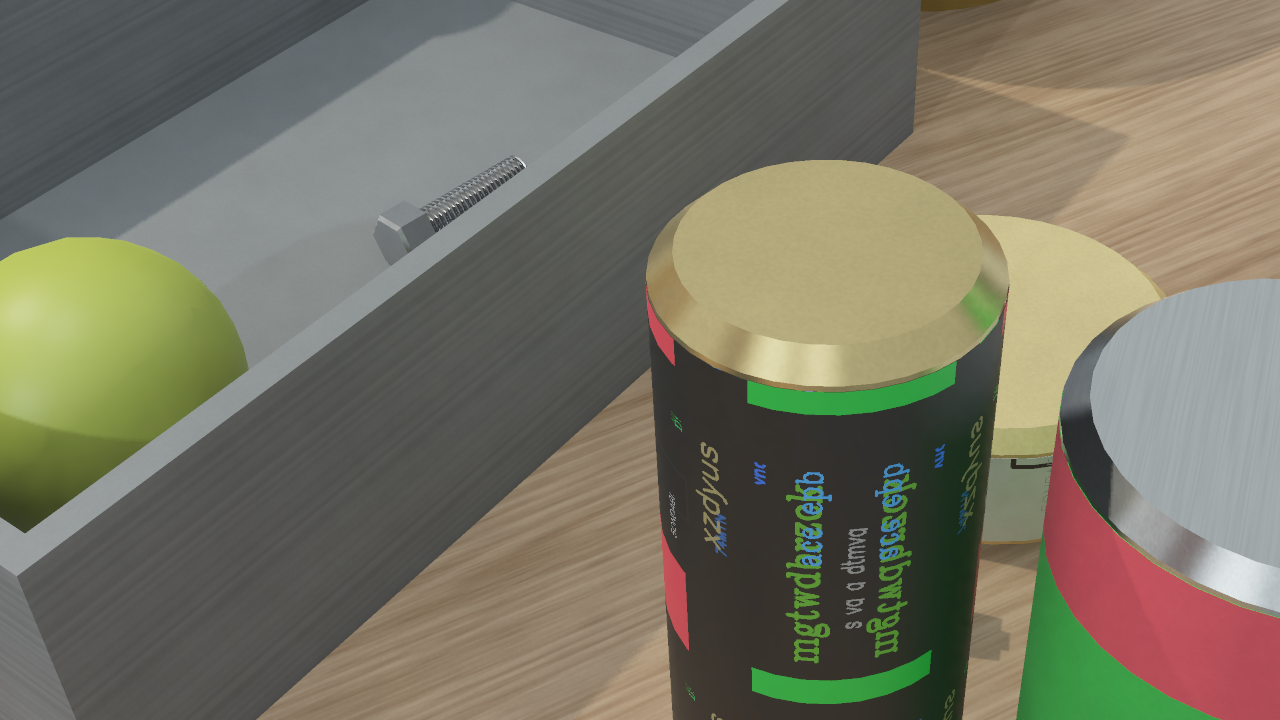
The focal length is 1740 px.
Q1. please estimate depth for point (31, 519)
A1. 363 millimetres

Q2. please estimate depth for the bolt @ (433, 216)
A2. 471 millimetres

Q3. please estimate depth for point (456, 85)
A3. 545 millimetres

Q4. please estimate depth for point (988, 23)
A4. 563 millimetres

Q5. please estimate depth for point (945, 566)
A5. 268 millimetres

